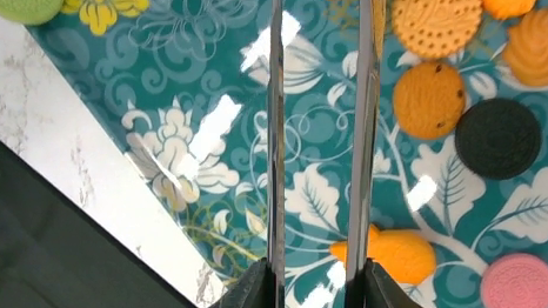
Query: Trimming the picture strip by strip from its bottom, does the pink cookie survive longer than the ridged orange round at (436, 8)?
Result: no
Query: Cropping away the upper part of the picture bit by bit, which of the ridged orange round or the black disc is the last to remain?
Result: the black disc
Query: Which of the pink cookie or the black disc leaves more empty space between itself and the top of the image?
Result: the pink cookie
